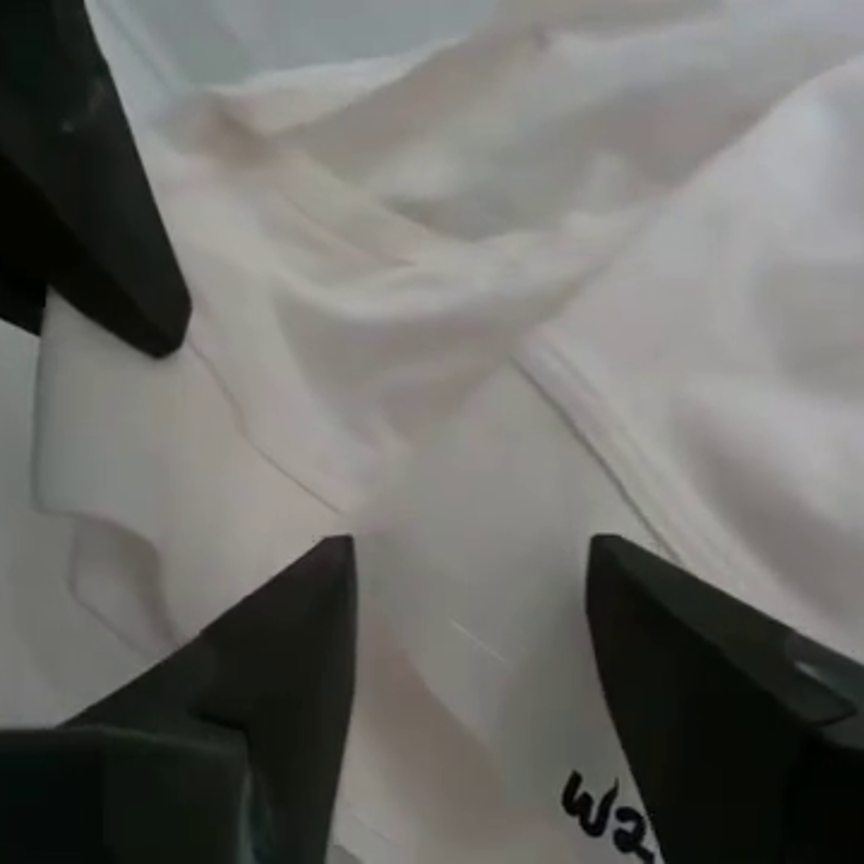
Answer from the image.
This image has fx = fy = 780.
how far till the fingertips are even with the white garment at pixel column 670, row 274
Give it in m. 0.04 meters
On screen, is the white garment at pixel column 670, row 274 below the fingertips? no
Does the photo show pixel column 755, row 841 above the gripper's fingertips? no
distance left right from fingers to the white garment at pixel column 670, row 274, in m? 0.04 meters to the right
